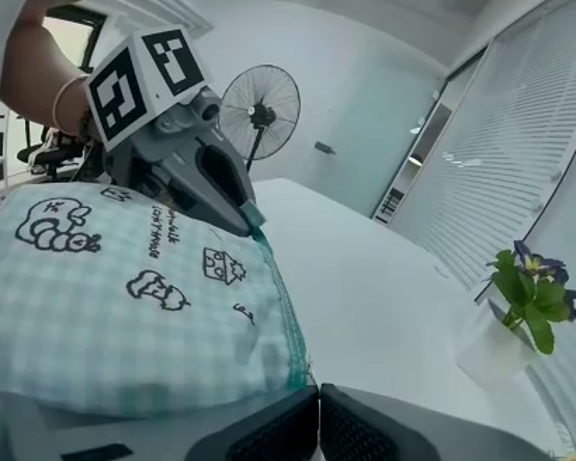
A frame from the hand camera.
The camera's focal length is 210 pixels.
> From the camera, how far is the standing fan @ x=256, y=101? In cm, please. Roughly is fine. Number only.
170
> Distance of the standing fan @ x=256, y=101 relative to the spot at pixel x=370, y=413? In cm, please. Roughly is fine. Number only.
201
> How far from the camera would you say the spot at pixel x=478, y=300 is? In cm, please. Roughly is fine. Number only.
38
> What is the depth value of the spot at pixel x=509, y=253? In cm, please. Roughly is fine. Number only.
15
